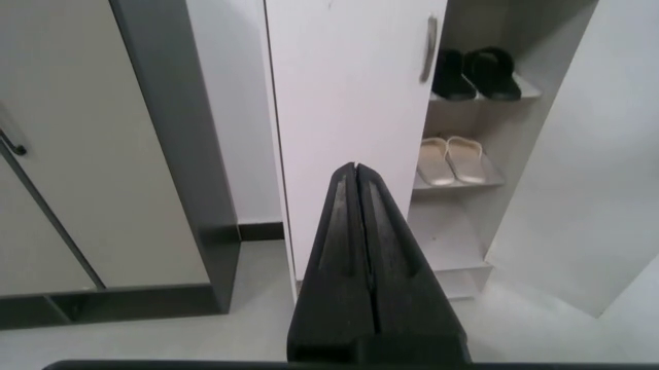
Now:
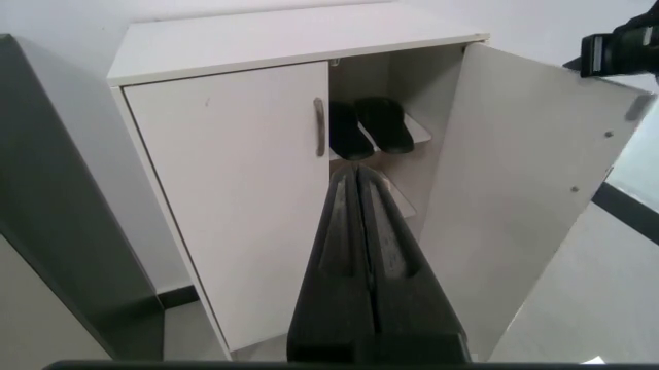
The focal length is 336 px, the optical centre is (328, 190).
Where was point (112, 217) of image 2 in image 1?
[217, 139]
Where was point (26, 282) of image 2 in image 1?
[154, 158]
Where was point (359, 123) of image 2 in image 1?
[463, 74]
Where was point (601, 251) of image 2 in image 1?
out of view
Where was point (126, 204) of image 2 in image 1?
[230, 130]
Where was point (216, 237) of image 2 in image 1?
[311, 151]
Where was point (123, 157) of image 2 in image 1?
[236, 84]
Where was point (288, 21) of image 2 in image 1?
out of view
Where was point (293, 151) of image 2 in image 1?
[399, 72]
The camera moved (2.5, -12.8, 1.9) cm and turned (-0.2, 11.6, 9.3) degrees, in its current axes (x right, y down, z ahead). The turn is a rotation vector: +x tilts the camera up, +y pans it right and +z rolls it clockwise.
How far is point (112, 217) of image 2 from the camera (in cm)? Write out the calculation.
Match in image 1: (217, 139)
Lens distortion: small
Without the rotation = (217, 139) rotated by (0.2, -11.6, -9.3) degrees = (127, 159)
Shift in y = 159 − 217 = -58 px
Pixels from centre = 159 − 190 = -31 px
Depth = (focal length × move down − pixels from centre × move ahead) ÷ shift = (336 × (-12.8) − (-31) × 1.9) ÷ (-58) = (-4300.8 − (-58.9)) ÷ (-58) = -4241.9 ÷ (-58) = 73.1 cm
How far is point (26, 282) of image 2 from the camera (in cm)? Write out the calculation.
Match in image 1: (154, 158)
Lens distortion: small
Without the rotation = (154, 158) rotated by (0.2, -11.6, -9.3) degrees = (53, 191)
Shift in y = 191 − 282 = -91 px
Pixels from centre = 191 − 190 = 1 px
Depth = (focal length × move down − pixels from centre × move ahead) ÷ shift = (336 × (-12.8) − 1 × 1.9) ÷ (-91) = (-4300.8 − 1.9) ÷ (-91) = -4302.7 ÷ (-91) = 47.3 cm
